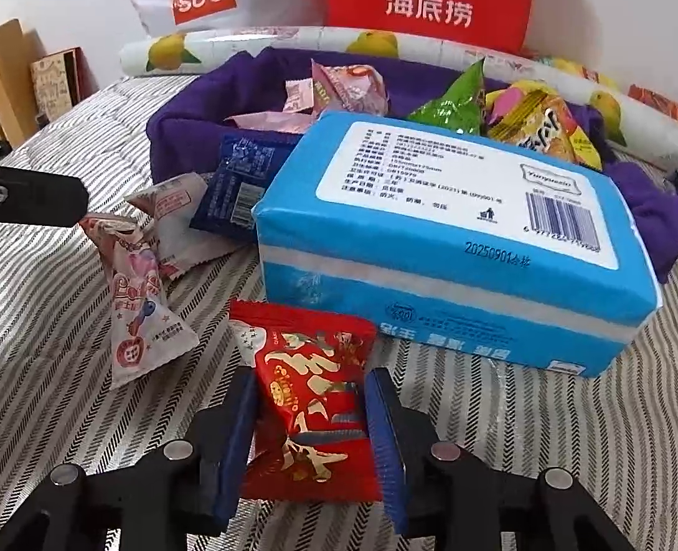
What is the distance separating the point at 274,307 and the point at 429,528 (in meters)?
0.087

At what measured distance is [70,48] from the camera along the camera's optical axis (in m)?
0.560

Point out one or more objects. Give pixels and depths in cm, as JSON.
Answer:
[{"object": "blue tissue pack", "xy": [454, 237], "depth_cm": 11.8}, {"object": "red snack packet", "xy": [304, 393], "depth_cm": 11.1}]

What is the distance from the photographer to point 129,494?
5.7 cm

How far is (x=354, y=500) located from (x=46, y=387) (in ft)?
0.450

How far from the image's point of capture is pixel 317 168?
14.0cm

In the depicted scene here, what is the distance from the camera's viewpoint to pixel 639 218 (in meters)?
0.174

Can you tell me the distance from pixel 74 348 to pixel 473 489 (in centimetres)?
16.6

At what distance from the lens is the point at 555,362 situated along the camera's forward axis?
0.141 meters

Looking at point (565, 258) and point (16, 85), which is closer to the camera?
point (565, 258)

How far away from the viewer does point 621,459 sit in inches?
4.57

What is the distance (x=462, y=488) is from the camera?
2.58 inches

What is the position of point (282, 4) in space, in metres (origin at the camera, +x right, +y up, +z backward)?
(-0.059, 0.315, -0.361)

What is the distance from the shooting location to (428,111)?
0.824ft

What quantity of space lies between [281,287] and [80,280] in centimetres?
11.6

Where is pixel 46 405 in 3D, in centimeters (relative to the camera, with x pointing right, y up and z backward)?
(-12.4, -5.6, -12.2)

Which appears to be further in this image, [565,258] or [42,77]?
[42,77]

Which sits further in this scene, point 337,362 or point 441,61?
point 441,61
